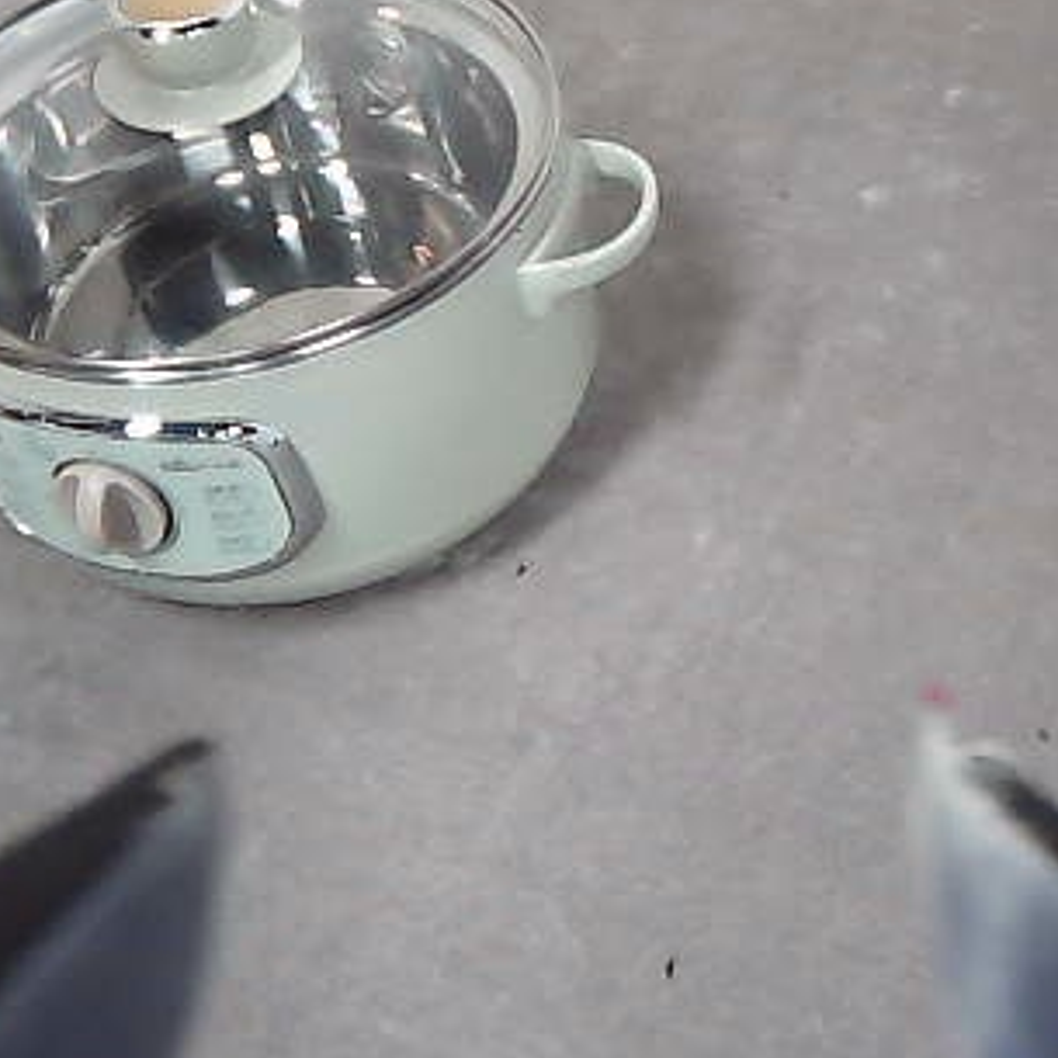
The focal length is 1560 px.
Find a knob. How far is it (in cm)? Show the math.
Position in the image: (123, 515)
Edges: (64, 509), (168, 509)
Span in pixels = 168 - 64 = 104 px
Physical span ≈ 3.3 cm
Depth = focal length * physical span / span in pixels = 1560 * 3.3 / 104 = 49.5 cm
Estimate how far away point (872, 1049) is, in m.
0.46
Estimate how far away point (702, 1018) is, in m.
0.47
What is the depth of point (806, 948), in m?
0.48
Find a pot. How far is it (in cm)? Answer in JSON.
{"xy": [230, 227], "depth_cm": 62.9}
